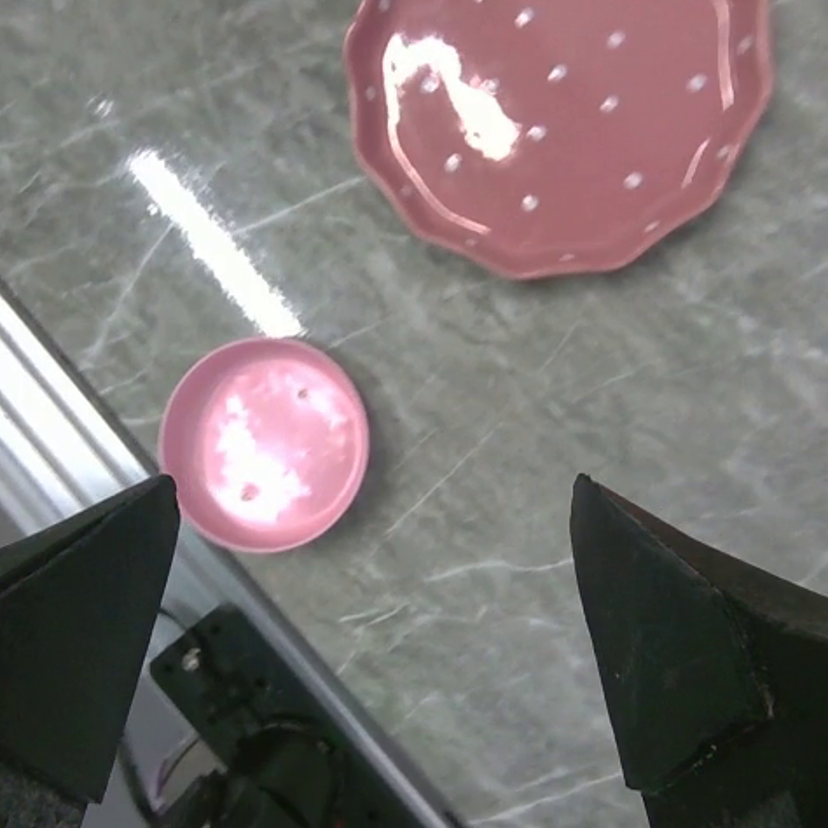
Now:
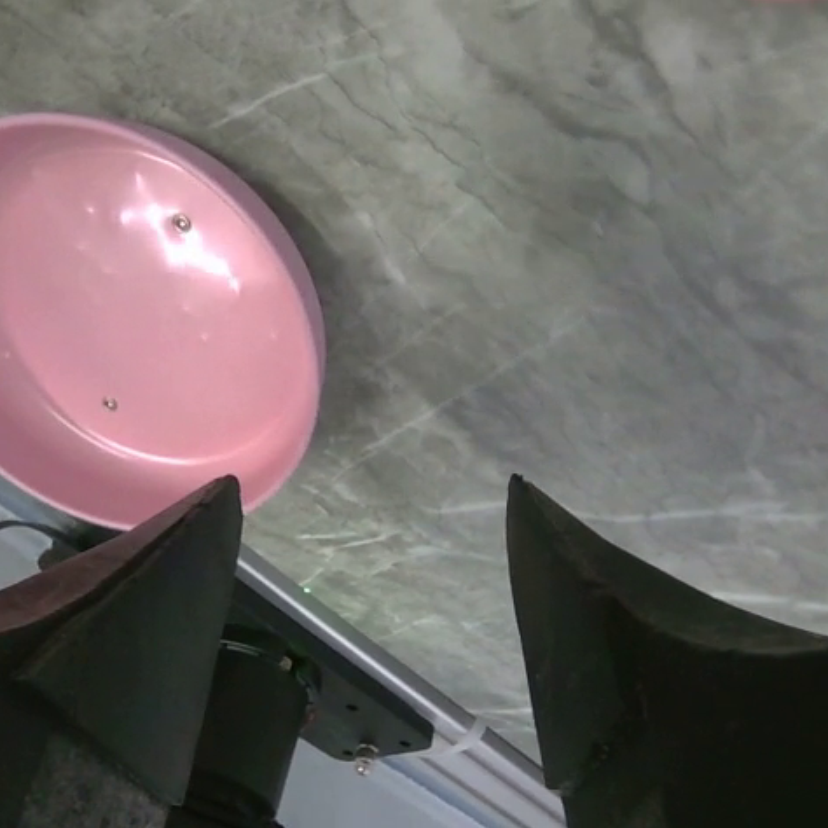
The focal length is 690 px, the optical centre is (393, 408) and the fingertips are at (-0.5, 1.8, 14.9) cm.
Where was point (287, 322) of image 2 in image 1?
[349, 442]
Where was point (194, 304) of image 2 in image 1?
[303, 435]
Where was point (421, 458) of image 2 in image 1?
[419, 535]
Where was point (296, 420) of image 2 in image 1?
[342, 497]
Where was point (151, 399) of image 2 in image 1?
[268, 493]
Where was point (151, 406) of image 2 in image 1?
[267, 497]
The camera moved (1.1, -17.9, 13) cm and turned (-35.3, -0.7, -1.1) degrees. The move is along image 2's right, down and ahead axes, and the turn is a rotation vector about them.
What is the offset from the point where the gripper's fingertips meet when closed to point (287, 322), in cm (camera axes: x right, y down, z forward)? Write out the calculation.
In image 1: (349, 442)
Lens distortion: small
With the camera's turn undone = (349, 442) rotated by (35.3, 0.7, 1.1) degrees = (354, -32)
Parallax in y = -32 - 322 = -354 px
Pixels from centre = -32 - 408 = -440 px
Depth = (focal length * move down - pixels from centre * move ahead) / parallax = (690 * (-17.9) - (-440) * 13) / (-354) = (-12351 - (-5720)) / (-354) = -6631 / (-354) = 18.7 cm
Right of the camera = (x - centre x) * depth / focal length = (287 - 393) * 18.7 / 690 = -2.9 cm
Down from the camera = (y - centre y) * depth / focal length = (322 - 408) * 18.7 / 690 = -2.3 cm
From the fingertips = (right, down, depth) - fingertips = (-2.9, -2.3, 18.7) - (-0.5, 1.8, 14.9) = (-2.4, -4.1, 3.8) cm
Between the fingers? no
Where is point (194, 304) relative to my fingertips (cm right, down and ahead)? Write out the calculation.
In image 1: (303, 435)
Lens distortion: small
With the camera's turn undone = (303, 435) rotated by (35.3, 0.7, 1.1) degrees = (299, -43)
Parallax in y = -43 - 304 = -347 px
Pixels from centre = -43 - 408 = -451 px
Depth = (focal length * move down - pixels from centre * move ahead) / parallax = (690 * (-17.9) - (-451) * 13) / (-347) = (-12351 - (-5863)) / (-347) = -6488 / (-347) = 18.7 cm
Right of the camera = (x - centre x) * depth / focal length = (194 - 393) * 18.7 / 690 = -5.4 cm
Down from the camera = (y - centre y) * depth / focal length = (304 - 408) * 18.7 / 690 = -2.8 cm
From the fingertips = (right, down, depth) - fingertips = (-5.4, -2.8, 18.7) - (-0.5, 1.8, 14.9) = (-4.9, -4.6, 3.8) cm
Between the fingers? no
